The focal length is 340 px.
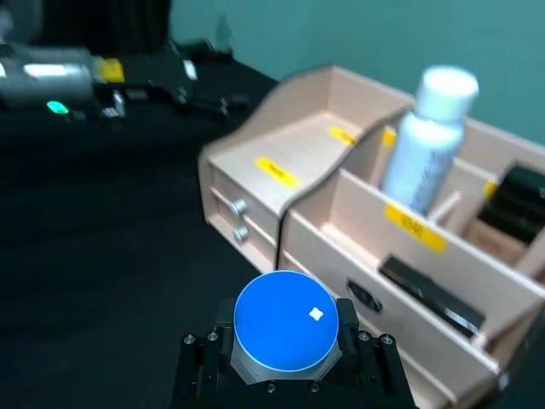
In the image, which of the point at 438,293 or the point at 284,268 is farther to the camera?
the point at 284,268

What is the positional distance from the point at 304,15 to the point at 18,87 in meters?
0.47

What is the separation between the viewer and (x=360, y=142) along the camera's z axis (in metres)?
0.28

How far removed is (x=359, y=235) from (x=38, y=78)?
12.44 inches

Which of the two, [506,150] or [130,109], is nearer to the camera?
[506,150]

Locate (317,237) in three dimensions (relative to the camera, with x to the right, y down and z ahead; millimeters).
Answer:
(34, 24, 246)

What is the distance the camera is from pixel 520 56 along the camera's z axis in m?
0.38

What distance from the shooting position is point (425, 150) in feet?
0.76

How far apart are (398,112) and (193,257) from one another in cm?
25.4

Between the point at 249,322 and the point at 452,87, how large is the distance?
0.19 metres

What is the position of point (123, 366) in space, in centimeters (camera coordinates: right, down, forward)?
(-11.3, 12.5, 25.6)

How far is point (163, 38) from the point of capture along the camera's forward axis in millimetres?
940

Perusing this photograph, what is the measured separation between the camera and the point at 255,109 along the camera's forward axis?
595mm

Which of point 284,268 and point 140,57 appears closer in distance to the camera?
point 284,268

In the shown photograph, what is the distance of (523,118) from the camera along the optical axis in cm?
39.7

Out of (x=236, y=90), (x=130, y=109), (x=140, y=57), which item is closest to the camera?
(x=140, y=57)

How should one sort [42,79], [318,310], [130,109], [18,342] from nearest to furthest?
1. [318,310]
2. [18,342]
3. [42,79]
4. [130,109]

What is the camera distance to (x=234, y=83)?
67.6 centimetres

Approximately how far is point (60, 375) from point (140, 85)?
258mm

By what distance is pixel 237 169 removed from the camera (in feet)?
1.02

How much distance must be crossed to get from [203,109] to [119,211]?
6.06 inches

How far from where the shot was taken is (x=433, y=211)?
0.29 meters

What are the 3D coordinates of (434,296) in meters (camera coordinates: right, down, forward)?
(0.117, 0.066, 0.238)
